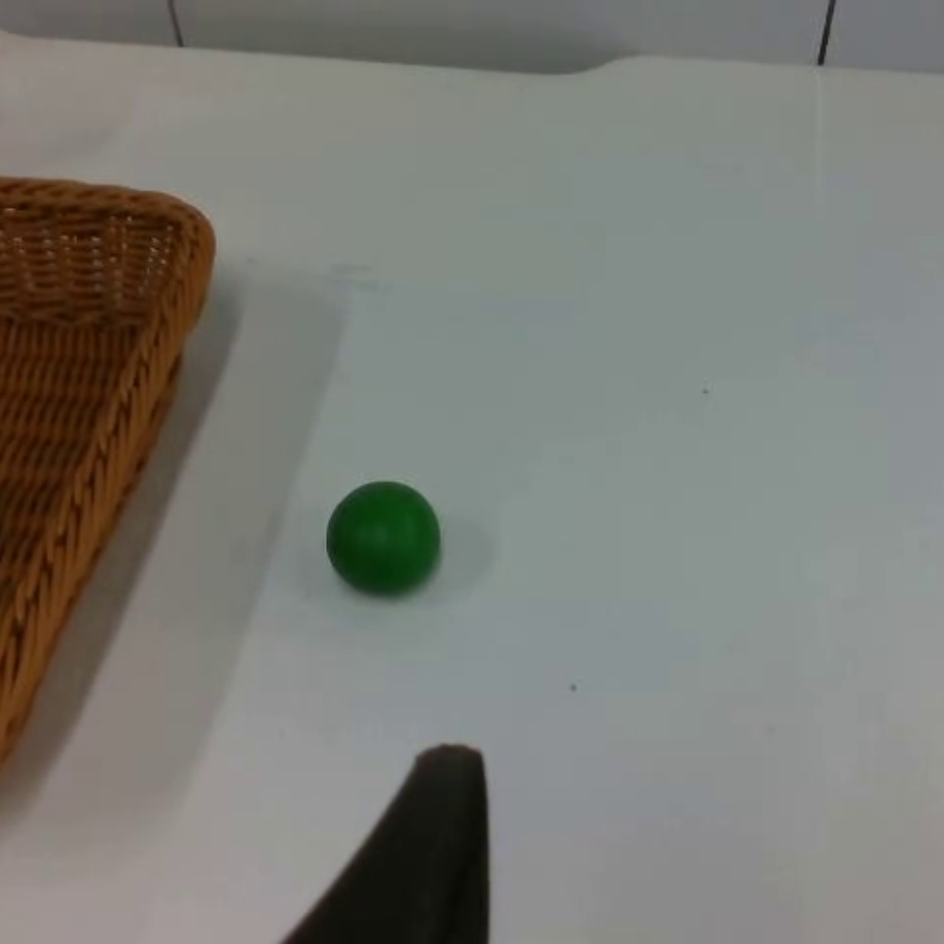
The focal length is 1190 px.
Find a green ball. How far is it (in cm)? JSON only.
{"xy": [382, 537], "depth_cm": 45.5}
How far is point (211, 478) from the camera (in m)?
0.52
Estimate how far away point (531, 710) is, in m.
0.44
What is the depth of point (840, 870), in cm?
40.5
